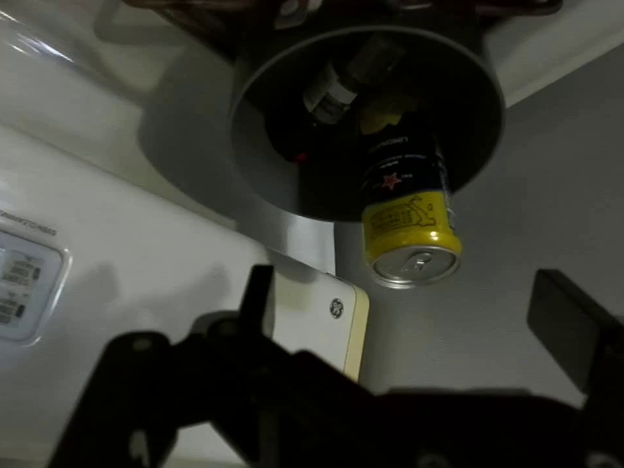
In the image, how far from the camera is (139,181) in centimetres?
36.9

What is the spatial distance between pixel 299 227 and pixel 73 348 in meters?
0.246

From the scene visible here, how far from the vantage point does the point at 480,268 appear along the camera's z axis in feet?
1.378

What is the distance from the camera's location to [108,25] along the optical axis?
345 millimetres

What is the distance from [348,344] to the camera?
16.14 inches

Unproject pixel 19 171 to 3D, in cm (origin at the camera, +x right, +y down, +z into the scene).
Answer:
(-16.4, -3.5, 26.7)

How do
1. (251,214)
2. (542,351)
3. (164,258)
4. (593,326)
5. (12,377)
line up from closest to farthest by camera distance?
(593,326)
(12,377)
(164,258)
(542,351)
(251,214)

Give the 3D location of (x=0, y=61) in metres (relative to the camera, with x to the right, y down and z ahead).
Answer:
(-0.207, -0.115, 0.318)

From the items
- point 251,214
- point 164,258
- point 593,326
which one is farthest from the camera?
point 251,214

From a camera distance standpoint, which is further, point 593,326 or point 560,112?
point 560,112

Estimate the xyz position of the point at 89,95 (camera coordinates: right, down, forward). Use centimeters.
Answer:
(-16.5, -10.3, 35.5)

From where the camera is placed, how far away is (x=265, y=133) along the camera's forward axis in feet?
1.165

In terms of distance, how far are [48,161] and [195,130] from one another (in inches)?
5.70

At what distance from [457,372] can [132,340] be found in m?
0.357

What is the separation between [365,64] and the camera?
0.295 metres

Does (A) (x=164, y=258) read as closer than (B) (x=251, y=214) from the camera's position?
Yes

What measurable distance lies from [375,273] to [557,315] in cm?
15.0

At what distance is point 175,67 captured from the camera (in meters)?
0.376

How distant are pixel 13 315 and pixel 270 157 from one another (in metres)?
0.189

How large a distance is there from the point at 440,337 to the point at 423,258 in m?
0.180

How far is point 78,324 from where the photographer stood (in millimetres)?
277

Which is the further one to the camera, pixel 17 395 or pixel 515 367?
pixel 515 367

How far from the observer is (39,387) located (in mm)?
261
